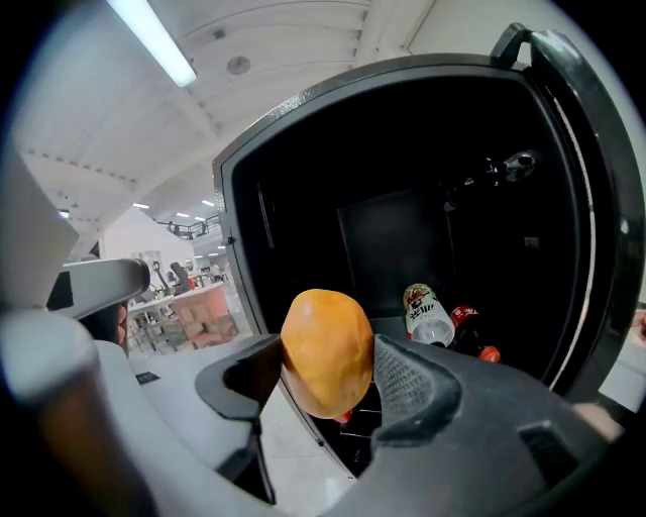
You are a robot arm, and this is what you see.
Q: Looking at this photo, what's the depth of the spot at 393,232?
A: Close to 14.4 inches.
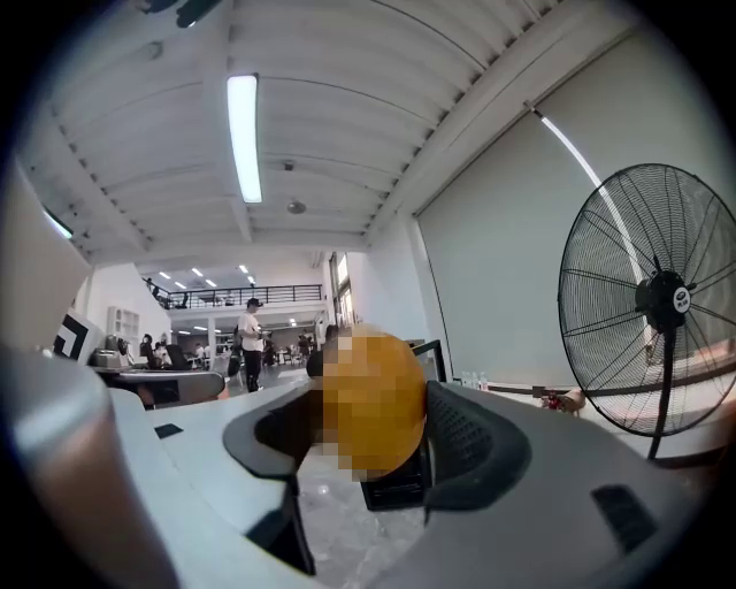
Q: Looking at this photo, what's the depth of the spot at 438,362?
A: Close to 41.8 inches.
